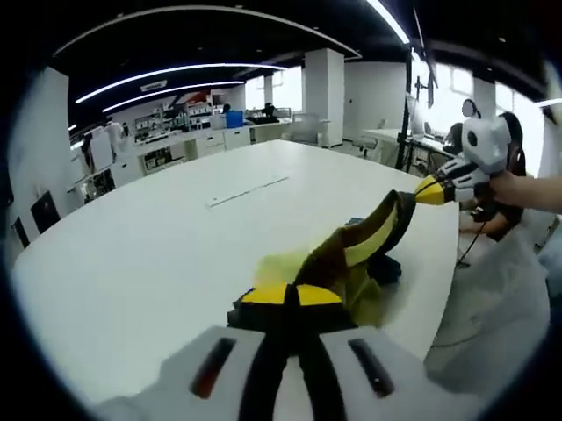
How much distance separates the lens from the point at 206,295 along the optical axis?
0.25 meters

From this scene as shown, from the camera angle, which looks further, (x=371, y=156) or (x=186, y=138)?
(x=371, y=156)

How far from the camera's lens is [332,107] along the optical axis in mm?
3892

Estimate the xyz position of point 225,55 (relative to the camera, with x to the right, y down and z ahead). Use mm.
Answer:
(-1736, -4065, 3544)

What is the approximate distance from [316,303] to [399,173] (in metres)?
0.81

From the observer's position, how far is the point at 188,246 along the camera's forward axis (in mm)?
345

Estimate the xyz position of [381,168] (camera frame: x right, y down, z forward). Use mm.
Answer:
(413, -166, 748)

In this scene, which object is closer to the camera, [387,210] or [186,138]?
[387,210]

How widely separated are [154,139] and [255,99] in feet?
13.22

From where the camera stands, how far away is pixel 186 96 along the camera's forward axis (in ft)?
16.94

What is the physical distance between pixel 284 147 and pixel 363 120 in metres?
4.37

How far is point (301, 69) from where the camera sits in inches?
175.80

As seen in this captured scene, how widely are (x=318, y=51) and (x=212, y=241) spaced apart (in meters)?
4.88

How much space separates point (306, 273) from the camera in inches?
4.96

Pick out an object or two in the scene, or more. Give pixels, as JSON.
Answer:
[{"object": "table", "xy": [132, 254]}]

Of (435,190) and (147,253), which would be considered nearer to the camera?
(435,190)

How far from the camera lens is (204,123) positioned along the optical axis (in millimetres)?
4718

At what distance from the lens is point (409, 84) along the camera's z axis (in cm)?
69.5
